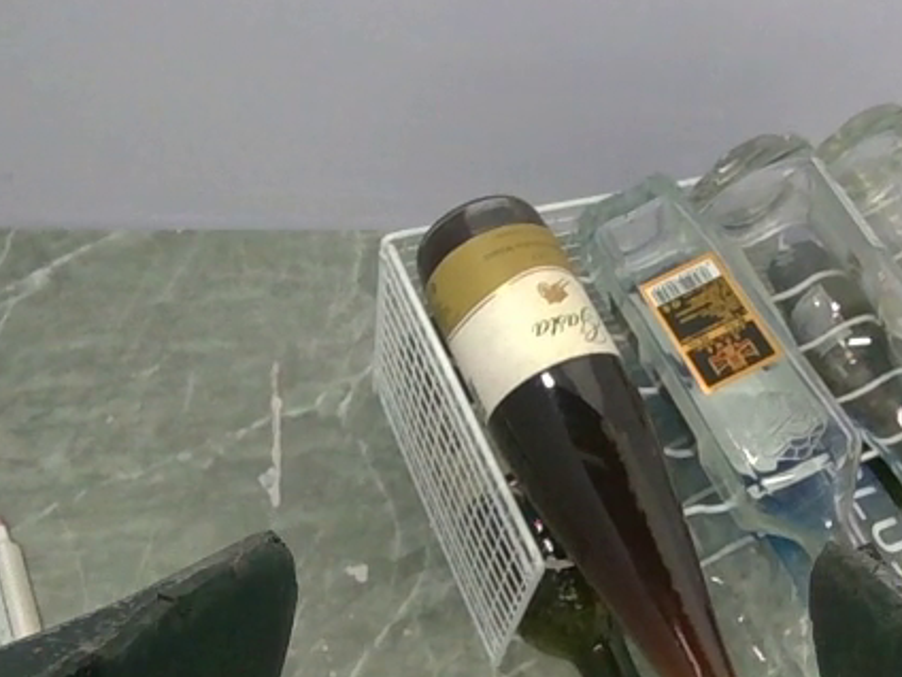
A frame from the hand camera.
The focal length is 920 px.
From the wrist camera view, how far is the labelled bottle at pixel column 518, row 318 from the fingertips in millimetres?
296 mm

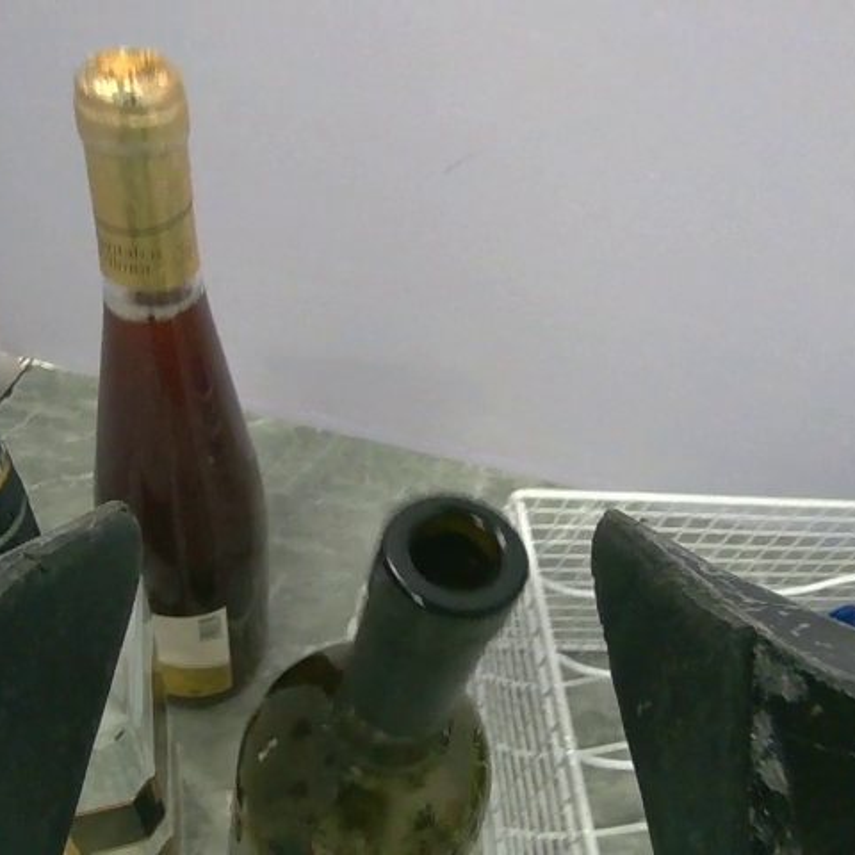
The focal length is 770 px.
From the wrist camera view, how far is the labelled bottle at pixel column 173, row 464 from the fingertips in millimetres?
152 mm

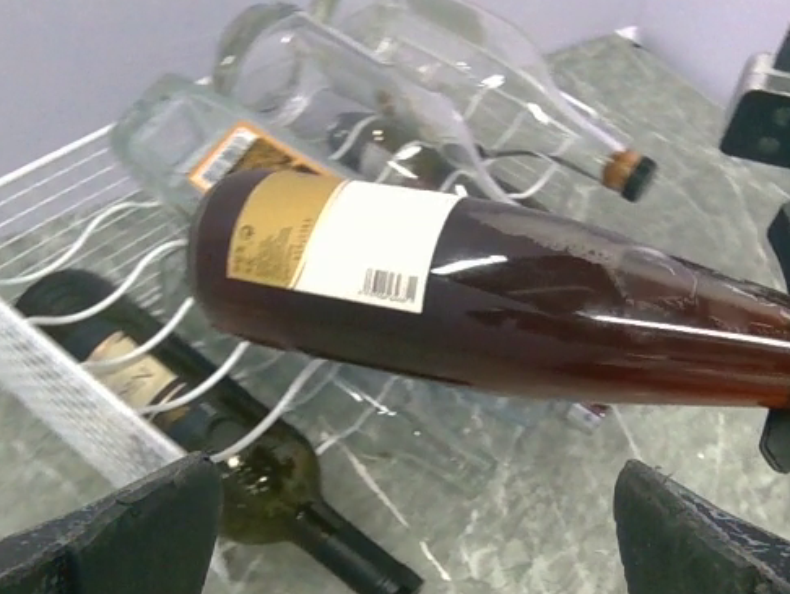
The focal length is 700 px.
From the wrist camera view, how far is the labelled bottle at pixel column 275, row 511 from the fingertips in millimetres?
252 mm

